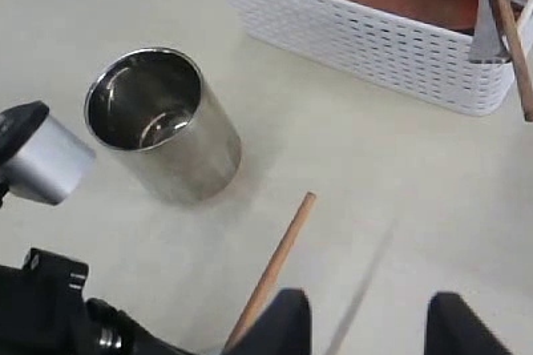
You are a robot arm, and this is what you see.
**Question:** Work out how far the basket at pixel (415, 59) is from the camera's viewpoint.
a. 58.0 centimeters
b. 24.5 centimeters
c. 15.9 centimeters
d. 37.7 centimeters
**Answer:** d

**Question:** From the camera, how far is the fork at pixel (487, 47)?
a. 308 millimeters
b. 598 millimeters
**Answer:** a

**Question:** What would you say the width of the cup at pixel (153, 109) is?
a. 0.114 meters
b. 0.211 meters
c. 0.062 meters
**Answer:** c

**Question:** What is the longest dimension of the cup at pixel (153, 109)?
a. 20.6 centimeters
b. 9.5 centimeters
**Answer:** b

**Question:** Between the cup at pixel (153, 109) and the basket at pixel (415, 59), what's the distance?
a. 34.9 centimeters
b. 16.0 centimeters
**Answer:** b

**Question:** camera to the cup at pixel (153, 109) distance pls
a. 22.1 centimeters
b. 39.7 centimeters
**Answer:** b

